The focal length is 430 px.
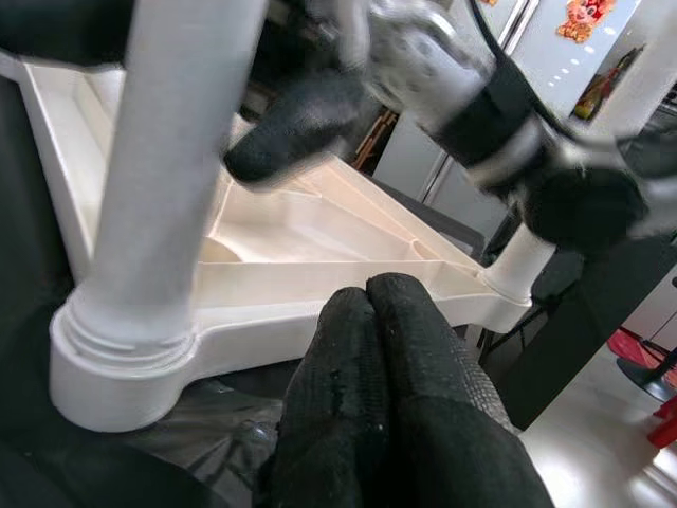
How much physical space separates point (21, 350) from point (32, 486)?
0.066m

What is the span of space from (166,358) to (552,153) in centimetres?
22.5

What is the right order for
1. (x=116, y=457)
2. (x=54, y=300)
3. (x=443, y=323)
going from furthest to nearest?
(x=54, y=300)
(x=116, y=457)
(x=443, y=323)

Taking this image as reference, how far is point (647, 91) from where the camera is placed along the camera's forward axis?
288 mm

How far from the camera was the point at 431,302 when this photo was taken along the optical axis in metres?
0.086

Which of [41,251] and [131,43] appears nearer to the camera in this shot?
[131,43]

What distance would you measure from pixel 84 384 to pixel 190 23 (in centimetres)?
13.7

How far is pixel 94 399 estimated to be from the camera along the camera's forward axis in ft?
0.558

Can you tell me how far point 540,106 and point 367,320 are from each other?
215 mm

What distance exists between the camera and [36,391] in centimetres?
18.1

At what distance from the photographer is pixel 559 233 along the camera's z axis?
0.849 feet

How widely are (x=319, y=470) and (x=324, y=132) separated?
0.107m

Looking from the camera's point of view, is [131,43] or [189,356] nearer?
[131,43]

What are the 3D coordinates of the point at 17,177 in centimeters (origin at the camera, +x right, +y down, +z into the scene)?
(-22.6, -5.6, 29.9)

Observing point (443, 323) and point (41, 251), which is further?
point (41, 251)

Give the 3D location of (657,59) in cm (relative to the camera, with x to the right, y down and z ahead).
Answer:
(20.8, -13.0, 28.0)

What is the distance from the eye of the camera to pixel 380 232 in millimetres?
386

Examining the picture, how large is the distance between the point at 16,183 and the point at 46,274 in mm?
102

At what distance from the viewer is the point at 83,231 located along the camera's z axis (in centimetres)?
21.1

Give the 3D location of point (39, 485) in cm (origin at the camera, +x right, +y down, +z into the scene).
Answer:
(-10.7, 8.1, 15.3)

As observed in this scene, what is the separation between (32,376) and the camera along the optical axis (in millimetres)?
185

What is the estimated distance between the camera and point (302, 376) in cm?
6.8

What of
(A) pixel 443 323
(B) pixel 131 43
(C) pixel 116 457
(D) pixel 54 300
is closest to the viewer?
(A) pixel 443 323
